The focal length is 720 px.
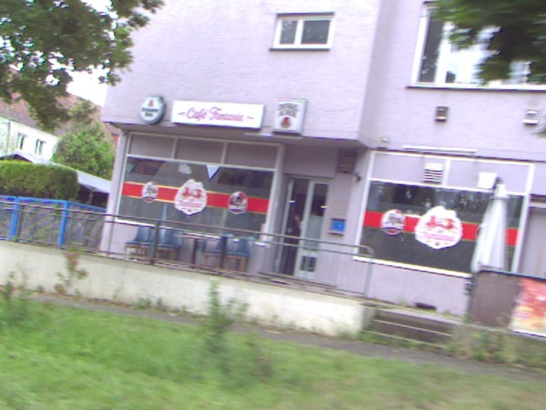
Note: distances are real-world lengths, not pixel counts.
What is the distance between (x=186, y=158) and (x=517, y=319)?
33.5ft

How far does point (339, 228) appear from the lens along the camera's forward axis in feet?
52.9

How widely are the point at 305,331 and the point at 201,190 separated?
6.84m

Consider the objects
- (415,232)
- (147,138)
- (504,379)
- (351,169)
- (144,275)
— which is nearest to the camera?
(504,379)

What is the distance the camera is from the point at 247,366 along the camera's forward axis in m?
6.99

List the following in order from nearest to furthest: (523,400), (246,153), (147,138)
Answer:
(523,400) < (246,153) < (147,138)

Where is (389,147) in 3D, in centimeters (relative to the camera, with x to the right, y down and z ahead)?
(252, -116, 1558)

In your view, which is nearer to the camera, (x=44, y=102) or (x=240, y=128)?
(x=44, y=102)

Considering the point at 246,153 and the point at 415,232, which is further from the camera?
the point at 246,153

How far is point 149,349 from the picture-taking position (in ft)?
24.4

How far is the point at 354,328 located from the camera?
11.6 meters

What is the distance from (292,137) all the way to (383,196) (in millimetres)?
2469

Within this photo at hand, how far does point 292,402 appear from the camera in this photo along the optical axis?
617 centimetres

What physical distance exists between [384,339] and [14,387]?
647 cm

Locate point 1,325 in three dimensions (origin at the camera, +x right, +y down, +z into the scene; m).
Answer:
(-3.31, 1.41, 8.73)

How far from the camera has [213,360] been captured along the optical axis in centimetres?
709

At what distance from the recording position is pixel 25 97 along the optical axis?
47.9 feet

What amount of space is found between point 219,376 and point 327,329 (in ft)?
17.4

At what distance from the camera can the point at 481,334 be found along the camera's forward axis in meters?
10.5

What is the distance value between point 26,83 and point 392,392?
1079 cm

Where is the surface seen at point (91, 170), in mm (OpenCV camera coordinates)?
(-6946, -1219, 28035)

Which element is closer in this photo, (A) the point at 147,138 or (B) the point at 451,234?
(B) the point at 451,234

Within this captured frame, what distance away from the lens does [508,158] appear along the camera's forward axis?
14345 mm
